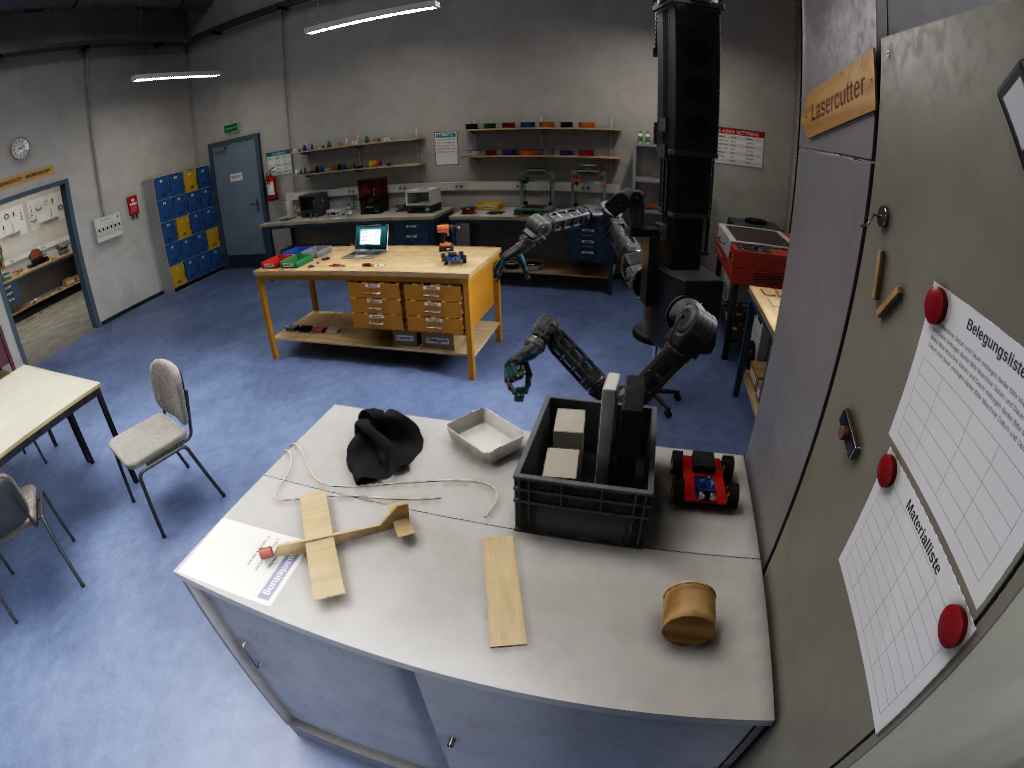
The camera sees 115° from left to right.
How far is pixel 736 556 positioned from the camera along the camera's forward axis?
3.436 ft

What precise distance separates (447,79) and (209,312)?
13.705 ft

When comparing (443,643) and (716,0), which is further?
(716,0)

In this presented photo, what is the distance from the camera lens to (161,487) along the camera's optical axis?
106.65 inches

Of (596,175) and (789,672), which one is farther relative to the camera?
(596,175)

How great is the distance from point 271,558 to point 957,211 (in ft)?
4.552

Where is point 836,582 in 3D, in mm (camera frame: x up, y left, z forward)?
(-299, -489, 623)

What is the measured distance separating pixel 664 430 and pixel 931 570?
2.895 metres

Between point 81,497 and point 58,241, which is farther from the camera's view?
point 58,241

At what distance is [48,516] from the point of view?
2.342 metres

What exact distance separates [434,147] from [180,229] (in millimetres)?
4231

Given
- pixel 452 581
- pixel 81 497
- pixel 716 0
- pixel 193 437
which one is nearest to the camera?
pixel 452 581

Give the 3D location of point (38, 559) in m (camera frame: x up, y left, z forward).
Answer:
(-1.060, 2.861, 2.011)

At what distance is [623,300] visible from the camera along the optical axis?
5456mm

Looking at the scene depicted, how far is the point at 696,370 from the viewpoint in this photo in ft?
12.996

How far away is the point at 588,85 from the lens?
202.95 inches

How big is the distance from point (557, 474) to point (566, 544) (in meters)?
0.170

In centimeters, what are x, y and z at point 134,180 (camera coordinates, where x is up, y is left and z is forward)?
(302.4, 560.9, 572.2)

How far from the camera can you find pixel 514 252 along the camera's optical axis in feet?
6.047

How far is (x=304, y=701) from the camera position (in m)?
1.274

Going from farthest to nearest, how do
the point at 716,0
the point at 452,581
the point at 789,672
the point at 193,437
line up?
the point at 193,437 → the point at 716,0 → the point at 452,581 → the point at 789,672

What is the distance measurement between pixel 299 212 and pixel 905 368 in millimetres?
7408

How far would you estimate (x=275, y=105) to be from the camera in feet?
20.102
